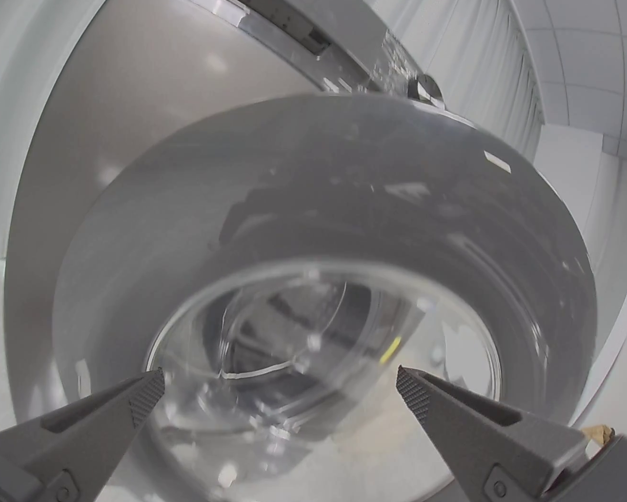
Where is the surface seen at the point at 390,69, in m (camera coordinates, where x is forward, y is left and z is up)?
(0.216, -0.085, 0.183)

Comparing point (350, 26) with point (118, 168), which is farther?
point (350, 26)

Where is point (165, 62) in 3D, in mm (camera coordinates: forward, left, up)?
(128, 101, 137)

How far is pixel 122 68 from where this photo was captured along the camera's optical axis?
115mm

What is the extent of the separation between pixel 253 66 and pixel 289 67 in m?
0.031

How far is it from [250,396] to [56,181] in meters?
0.386

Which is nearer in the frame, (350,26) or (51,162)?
(51,162)

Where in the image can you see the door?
[390,168]

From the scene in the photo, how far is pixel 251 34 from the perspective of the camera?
0.485ft

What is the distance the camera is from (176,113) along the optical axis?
148 millimetres

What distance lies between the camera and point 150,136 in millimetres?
145

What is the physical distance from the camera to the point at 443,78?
1.009 metres

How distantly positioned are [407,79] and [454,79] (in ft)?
4.114

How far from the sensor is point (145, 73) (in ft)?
0.410

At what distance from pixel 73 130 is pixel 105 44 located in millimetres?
67

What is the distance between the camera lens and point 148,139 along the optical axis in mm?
145

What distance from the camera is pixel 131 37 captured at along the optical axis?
108 mm

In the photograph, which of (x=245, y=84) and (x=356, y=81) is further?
(x=356, y=81)
